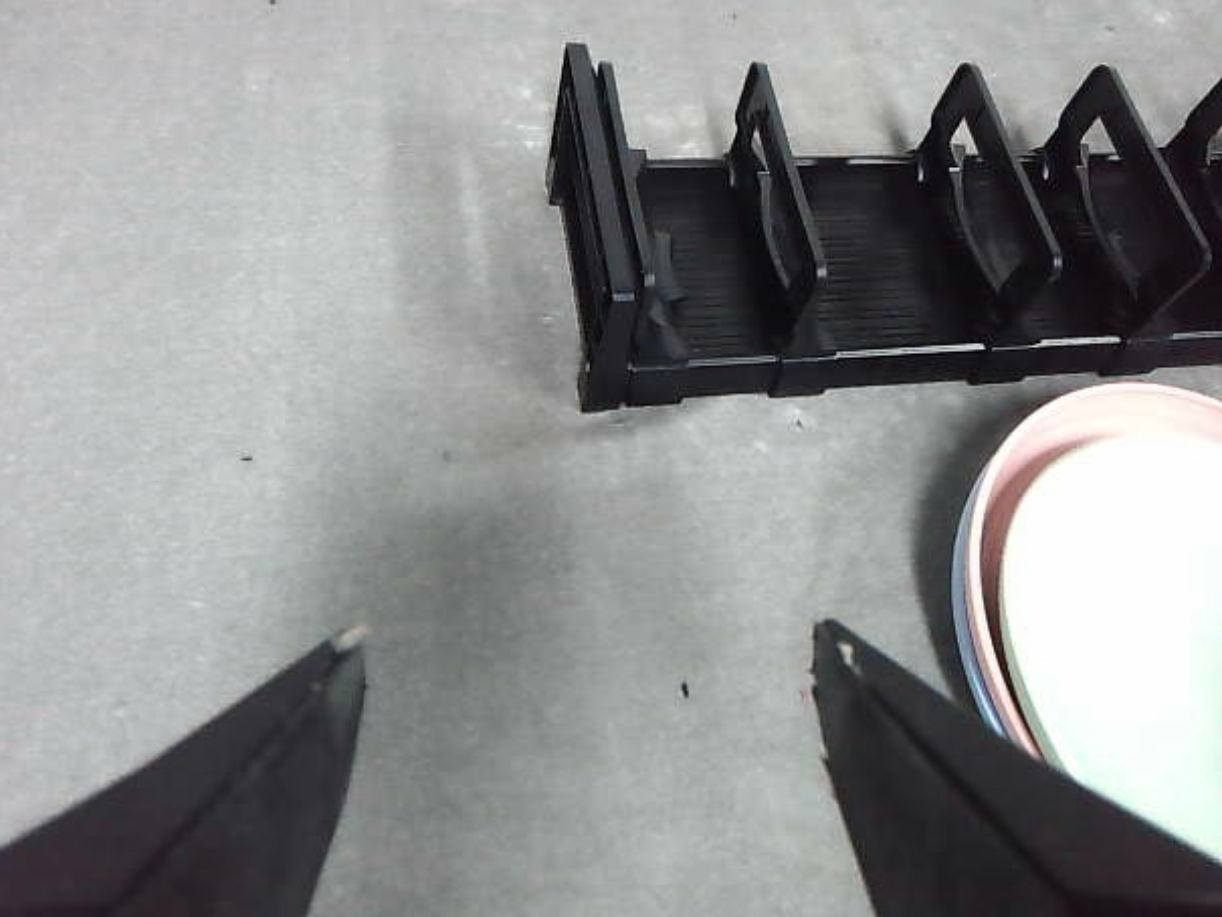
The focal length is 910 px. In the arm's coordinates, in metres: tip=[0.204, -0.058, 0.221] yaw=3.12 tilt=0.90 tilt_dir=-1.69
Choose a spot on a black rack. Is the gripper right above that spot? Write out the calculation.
Black rack: at (879, 251)
Spot straight below the gripper: (518, 847)
Error right in the picture ≈ 0.155 m
Error up in the picture ≈ 0.249 m
Picture right, in the arm's axes = (cos(yaw), sin(yaw)) = (cos(3.12), sin(3.12)) = (-1.000, 0.022)
Picture up, in the arm's axes = (-sin(yaw), cos(yaw)) = (-0.022, -1.000)
Move = error right × picture right + error up × picture up = 0.155 × (-1.000, 0.022) + 0.249 × (-0.022, -1.000) = (-0.160, -0.246) m
Goal = tip + move = (0.204, -0.058) + (-0.160, -0.246) = (0.044, -0.304) m
Distance to move = √((-0.160)² + (-0.246)²) = 0.293 m
Lined up (within 0.02 m)? 0.293 ≥ 0.02, so no
